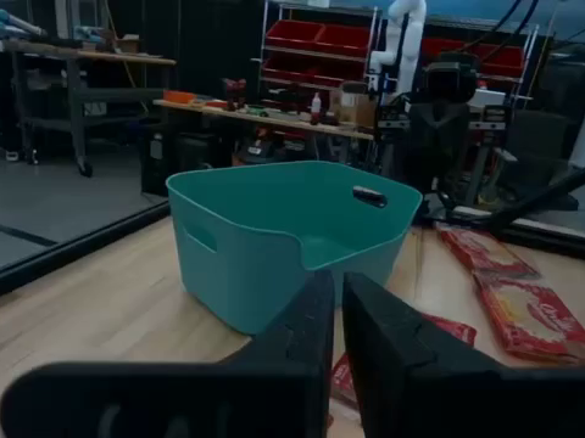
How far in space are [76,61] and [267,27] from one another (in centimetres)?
172.3

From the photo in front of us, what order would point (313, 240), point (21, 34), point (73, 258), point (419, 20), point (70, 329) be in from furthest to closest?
point (21, 34)
point (419, 20)
point (313, 240)
point (73, 258)
point (70, 329)

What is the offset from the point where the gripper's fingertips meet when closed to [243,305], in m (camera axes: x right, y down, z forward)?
(-0.058, 0.058, 0.245)

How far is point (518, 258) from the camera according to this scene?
58.6 cm

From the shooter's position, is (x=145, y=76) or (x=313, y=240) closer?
(x=313, y=240)

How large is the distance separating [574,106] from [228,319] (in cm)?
423.5

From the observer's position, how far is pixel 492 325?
0.433 metres

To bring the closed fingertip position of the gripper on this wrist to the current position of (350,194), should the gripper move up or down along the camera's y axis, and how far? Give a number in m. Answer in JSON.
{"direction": "up", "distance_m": 0.055}

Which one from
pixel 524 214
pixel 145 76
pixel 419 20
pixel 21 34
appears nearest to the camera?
pixel 524 214

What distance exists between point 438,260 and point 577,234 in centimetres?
34.1

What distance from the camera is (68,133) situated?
3.471 meters

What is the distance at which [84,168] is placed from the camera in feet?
10.825

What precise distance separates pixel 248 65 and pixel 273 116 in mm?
1311

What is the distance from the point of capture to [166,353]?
0.338 meters

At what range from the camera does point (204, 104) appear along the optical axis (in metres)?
3.130

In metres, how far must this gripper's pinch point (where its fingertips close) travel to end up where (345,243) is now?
0.460

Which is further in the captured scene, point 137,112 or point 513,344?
point 137,112

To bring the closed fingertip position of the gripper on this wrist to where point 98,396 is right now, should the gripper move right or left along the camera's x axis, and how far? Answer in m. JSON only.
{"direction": "left", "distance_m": 0.031}

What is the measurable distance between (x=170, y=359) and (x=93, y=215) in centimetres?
255.9

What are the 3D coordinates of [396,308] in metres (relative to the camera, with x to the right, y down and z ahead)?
(0.021, 0.018, 0.079)

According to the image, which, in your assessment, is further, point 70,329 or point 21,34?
point 21,34

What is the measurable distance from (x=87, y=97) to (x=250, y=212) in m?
3.396

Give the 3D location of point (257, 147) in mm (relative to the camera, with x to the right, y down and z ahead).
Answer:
(-247, -513, 2862)

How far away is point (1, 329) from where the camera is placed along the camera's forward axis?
13.53 inches

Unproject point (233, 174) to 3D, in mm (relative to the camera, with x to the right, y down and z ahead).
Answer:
(-71, -54, 483)

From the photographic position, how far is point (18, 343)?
33.0 centimetres

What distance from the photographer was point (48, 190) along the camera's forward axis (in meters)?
2.917
